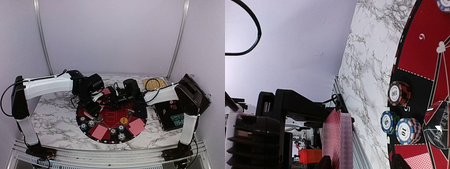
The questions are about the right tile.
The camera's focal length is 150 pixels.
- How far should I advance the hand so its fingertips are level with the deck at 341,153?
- 0.7 cm
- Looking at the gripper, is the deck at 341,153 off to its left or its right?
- Left
